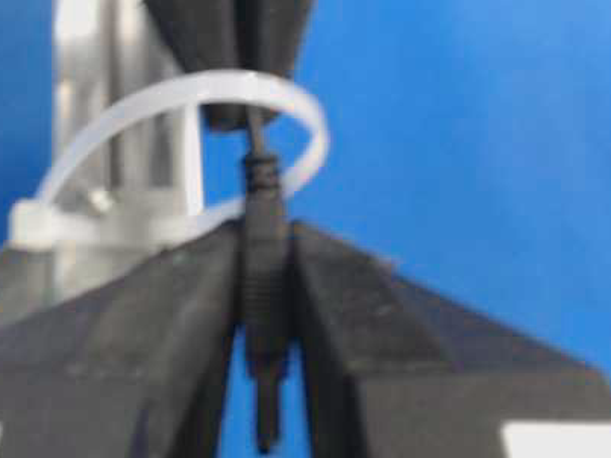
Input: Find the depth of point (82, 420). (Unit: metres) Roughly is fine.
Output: 0.07 metres.
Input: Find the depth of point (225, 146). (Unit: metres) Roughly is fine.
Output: 0.23 metres.
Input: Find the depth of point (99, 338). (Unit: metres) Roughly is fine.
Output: 0.08 metres.
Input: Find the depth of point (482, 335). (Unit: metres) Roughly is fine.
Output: 0.09 metres.
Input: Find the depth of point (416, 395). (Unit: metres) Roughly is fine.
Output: 0.07 metres.
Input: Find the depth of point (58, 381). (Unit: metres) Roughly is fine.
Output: 0.07 metres.
